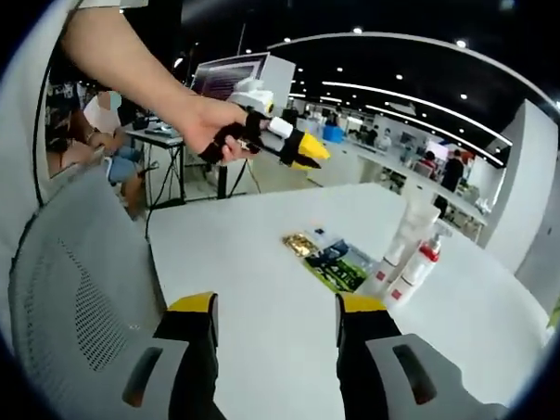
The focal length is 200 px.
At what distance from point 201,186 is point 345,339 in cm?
236.1

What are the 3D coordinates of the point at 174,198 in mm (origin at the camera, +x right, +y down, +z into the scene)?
(-1000, -106, 1679)

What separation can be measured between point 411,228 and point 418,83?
471.9 centimetres

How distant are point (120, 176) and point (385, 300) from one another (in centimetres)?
166.4

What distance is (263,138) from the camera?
277mm

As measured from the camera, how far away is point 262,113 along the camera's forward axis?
0.29 m

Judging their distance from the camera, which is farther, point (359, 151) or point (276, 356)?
point (359, 151)

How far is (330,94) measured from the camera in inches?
198.00

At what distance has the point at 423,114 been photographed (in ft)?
13.72

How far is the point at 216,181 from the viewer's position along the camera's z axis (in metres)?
2.13

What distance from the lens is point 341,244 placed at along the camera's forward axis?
0.44 meters

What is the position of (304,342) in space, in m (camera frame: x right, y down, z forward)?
(0.033, 0.174, 0.215)

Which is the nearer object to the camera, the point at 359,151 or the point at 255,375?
the point at 255,375

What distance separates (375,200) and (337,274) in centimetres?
58.1

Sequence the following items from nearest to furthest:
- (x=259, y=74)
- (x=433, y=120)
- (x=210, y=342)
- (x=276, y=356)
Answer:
(x=210, y=342) → (x=276, y=356) → (x=259, y=74) → (x=433, y=120)

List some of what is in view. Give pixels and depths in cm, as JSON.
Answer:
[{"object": "white table", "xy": [258, 269], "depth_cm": 32.6}, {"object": "packets", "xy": [335, 263], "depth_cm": 36.9}, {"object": "bottles", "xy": [406, 255], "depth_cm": 25.8}]

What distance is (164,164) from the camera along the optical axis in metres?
1.51

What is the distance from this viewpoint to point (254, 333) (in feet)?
0.71
